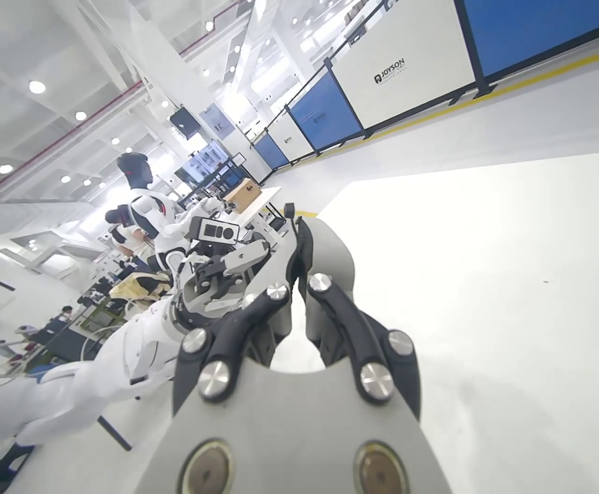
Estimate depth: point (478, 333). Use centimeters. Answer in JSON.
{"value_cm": 23.6}
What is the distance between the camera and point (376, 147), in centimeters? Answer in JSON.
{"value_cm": 244.0}
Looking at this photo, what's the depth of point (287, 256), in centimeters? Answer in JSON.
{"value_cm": 10.4}
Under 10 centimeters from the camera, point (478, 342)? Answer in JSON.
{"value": false}
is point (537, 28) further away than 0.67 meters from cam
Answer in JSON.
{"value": true}
